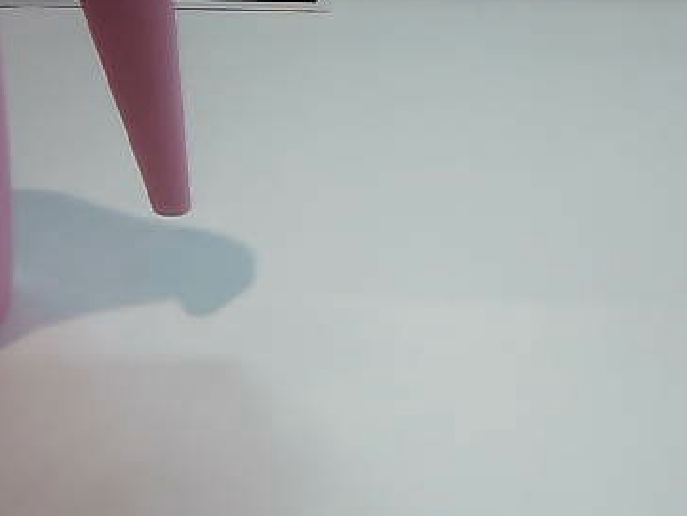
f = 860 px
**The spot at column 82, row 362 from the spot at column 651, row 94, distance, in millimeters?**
Looks like 343 mm.

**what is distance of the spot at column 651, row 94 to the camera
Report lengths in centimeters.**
It's about 49.0 cm away.

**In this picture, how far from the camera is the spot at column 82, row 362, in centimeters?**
Depth: 33.0 cm.

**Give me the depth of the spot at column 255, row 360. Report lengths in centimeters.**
The depth is 32.2 cm.

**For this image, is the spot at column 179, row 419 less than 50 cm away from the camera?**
Yes

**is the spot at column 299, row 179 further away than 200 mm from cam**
Yes

